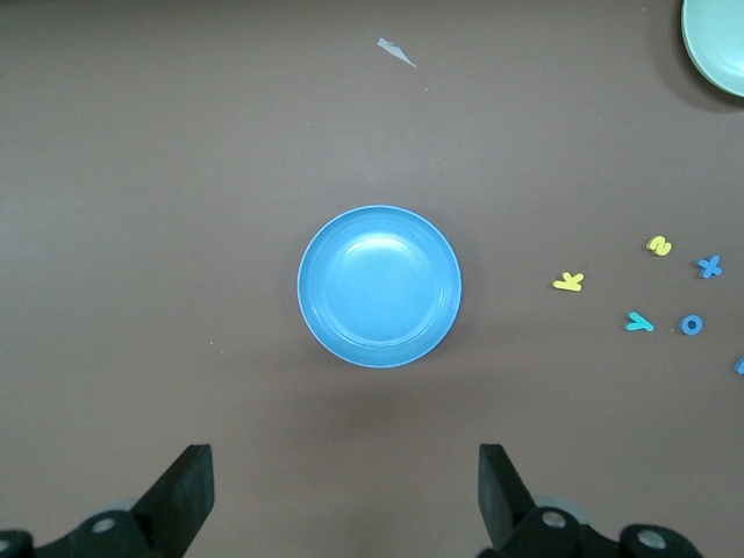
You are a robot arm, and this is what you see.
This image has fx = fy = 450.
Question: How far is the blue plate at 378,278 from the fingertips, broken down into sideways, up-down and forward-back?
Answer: 1.3 cm right, 3.4 cm up, 39.9 cm forward

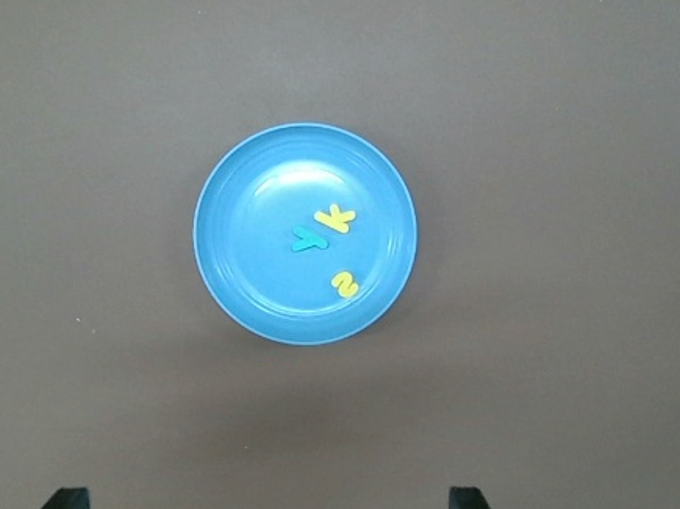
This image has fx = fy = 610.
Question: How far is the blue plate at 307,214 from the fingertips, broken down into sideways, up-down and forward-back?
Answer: 0.7 cm right, 8.0 cm up, 39.5 cm forward

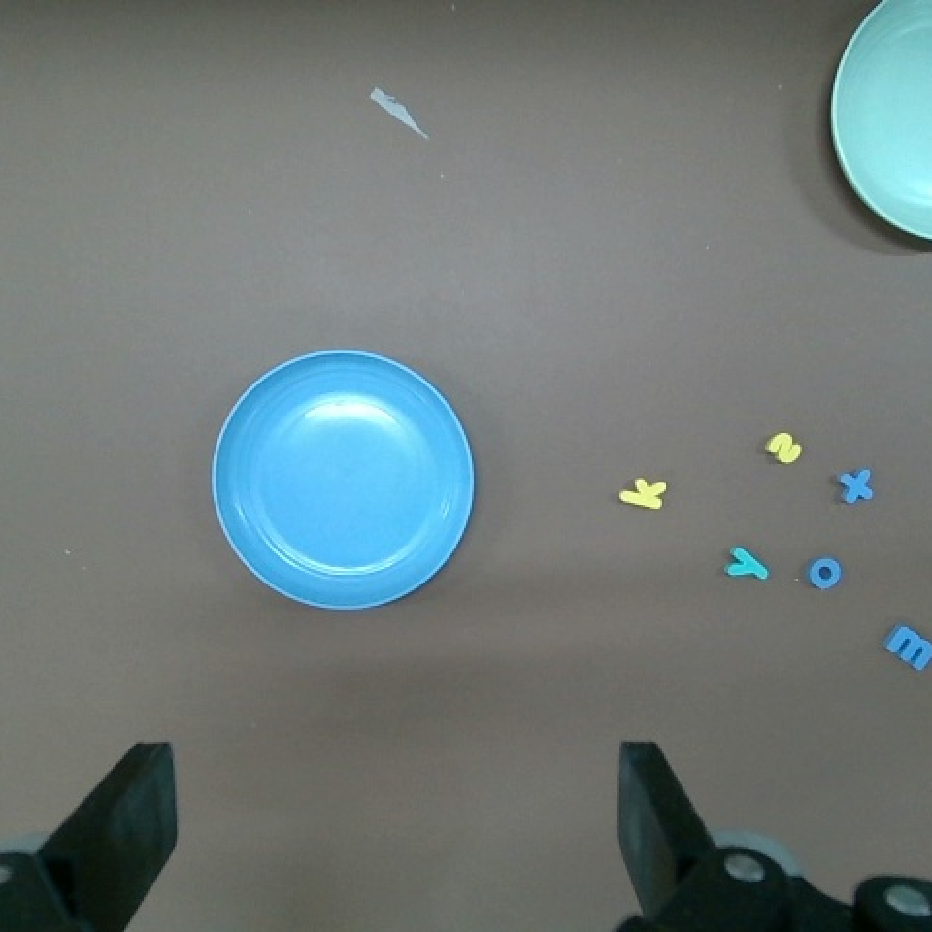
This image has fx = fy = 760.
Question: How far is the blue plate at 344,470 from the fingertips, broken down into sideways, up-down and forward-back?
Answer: 7.0 cm left, 2.8 cm up, 42.5 cm forward

